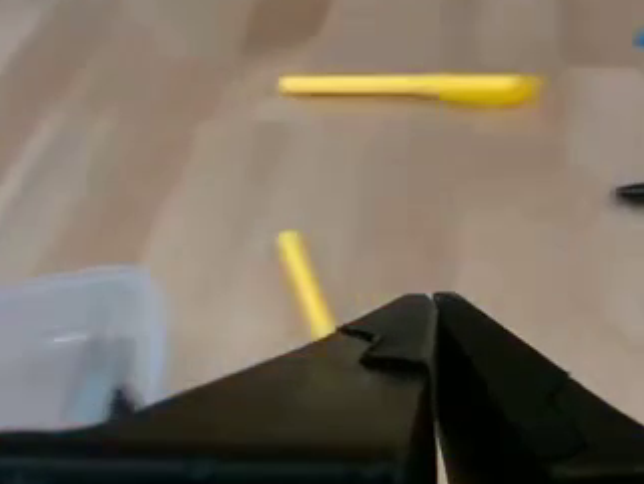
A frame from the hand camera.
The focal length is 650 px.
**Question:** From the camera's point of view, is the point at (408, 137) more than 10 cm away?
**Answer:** yes

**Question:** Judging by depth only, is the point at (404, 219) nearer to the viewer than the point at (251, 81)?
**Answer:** yes

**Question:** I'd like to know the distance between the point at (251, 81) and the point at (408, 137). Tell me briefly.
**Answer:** Estimated: 9.9 cm.

